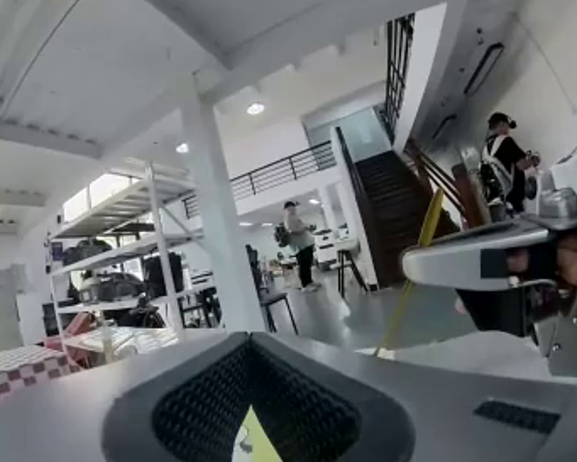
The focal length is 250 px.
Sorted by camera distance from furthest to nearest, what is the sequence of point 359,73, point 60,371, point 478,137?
point 359,73, point 478,137, point 60,371

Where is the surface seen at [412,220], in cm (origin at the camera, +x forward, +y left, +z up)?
(480.8, -239.8, 17.0)

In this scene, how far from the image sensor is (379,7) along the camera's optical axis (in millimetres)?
1564

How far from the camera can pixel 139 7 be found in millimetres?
1014

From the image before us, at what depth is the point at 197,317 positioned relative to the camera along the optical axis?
156.46 inches

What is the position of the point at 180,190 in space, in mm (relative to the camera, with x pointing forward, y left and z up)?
(2096, 952, 354)

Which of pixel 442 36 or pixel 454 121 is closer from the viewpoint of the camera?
pixel 442 36

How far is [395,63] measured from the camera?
4.165 metres

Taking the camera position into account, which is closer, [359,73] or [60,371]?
[60,371]

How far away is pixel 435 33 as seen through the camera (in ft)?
6.487

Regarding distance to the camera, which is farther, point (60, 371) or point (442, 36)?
point (442, 36)

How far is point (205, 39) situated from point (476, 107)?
15.719 ft

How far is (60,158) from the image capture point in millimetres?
2398

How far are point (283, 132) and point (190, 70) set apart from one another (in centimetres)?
501.9

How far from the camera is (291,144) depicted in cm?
670.6

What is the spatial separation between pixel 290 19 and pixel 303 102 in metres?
5.087

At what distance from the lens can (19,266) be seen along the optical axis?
10.605 feet

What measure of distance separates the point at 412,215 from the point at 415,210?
14.0 centimetres

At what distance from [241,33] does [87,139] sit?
2.159 m

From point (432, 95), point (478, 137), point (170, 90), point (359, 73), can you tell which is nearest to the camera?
point (170, 90)

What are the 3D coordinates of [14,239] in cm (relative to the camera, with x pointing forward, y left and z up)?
(322.4, 512.0, -29.1)

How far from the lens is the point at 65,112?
175.6 cm

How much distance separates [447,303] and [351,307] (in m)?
1.160
